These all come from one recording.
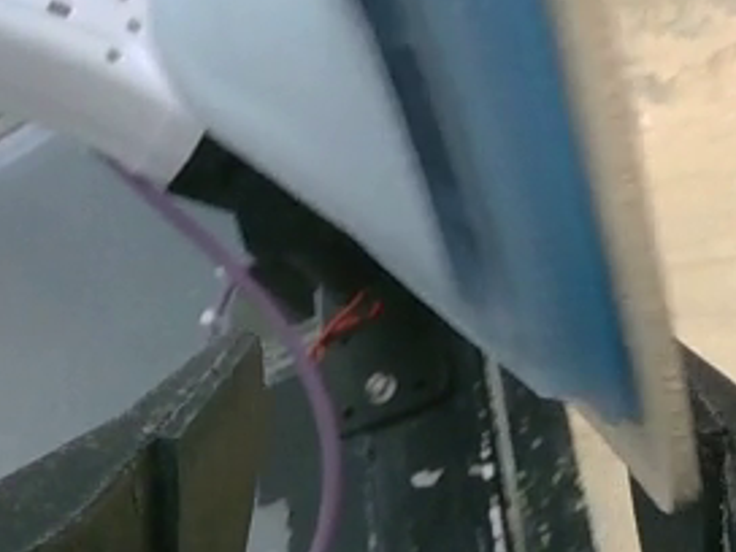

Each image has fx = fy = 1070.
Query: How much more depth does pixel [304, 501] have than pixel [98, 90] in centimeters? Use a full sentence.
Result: Subtracting the depth of pixel [98, 90] from that of pixel [304, 501] gives 8.6 cm.
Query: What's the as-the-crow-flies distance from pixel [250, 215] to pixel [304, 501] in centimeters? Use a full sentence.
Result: distance from pixel [250, 215] to pixel [304, 501] is roughly 14.0 cm
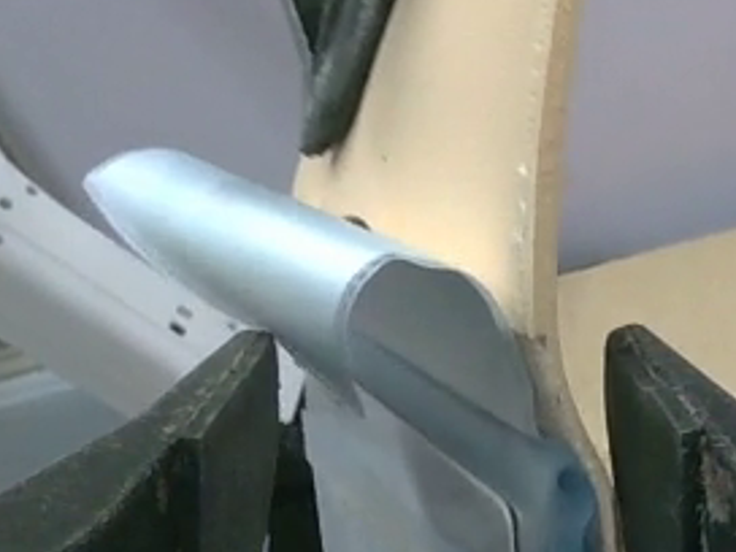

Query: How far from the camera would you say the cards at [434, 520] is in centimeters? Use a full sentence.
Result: The photo places the cards at [434, 520] at a depth of 15.1 cm.
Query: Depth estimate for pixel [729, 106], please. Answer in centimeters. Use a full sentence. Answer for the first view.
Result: In camera coordinates, pixel [729, 106] has a depth of 47.3 cm.
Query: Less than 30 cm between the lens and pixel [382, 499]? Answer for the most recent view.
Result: yep
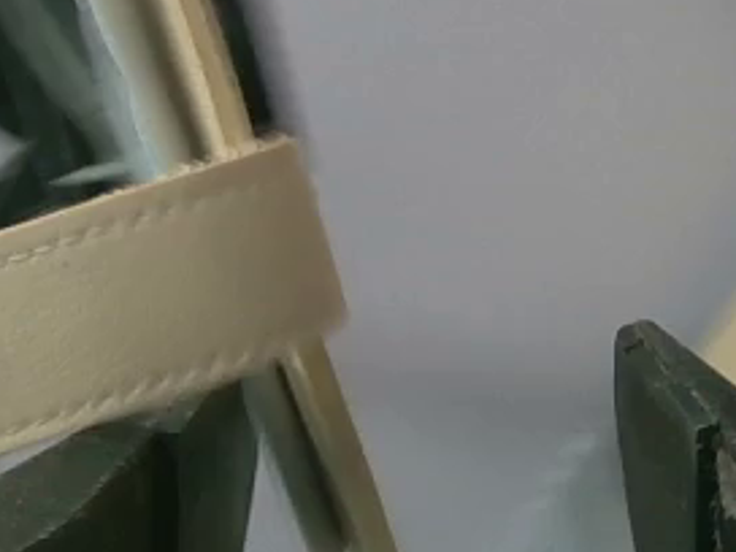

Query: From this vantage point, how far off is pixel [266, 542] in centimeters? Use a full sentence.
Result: From the viewpoint of this photo, pixel [266, 542] is 83.2 cm away.
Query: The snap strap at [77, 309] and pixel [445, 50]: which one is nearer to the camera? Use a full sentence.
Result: Between the snap strap at [77, 309] and pixel [445, 50], the lens is nearest to the snap strap at [77, 309].
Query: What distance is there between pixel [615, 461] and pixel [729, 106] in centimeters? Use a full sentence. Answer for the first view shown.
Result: The estimated distance from pixel [729, 106] to pixel [615, 461] is 17.1 cm.
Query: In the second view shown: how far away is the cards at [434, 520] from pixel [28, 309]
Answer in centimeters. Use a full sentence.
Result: The actual distance between pixel [28, 309] and the cards at [434, 520] is close to 34.8 cm.
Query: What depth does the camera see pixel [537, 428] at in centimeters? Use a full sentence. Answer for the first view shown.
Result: Pixel [537, 428] appears at a camera distance of 46.1 cm.
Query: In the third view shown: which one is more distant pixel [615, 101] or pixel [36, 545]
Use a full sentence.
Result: Looking at pixel [615, 101] and pixel [36, 545], the one further back is pixel [615, 101].
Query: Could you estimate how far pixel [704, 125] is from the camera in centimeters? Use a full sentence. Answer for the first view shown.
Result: The camera is separated from pixel [704, 125] by 47.6 cm.
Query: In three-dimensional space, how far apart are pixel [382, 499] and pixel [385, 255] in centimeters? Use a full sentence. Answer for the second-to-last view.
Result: Going straight from pixel [382, 499] to pixel [385, 255] covers 5.9 cm.
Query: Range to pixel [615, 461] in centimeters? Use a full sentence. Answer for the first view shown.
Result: The distance from the camera to pixel [615, 461] is 43.0 cm.
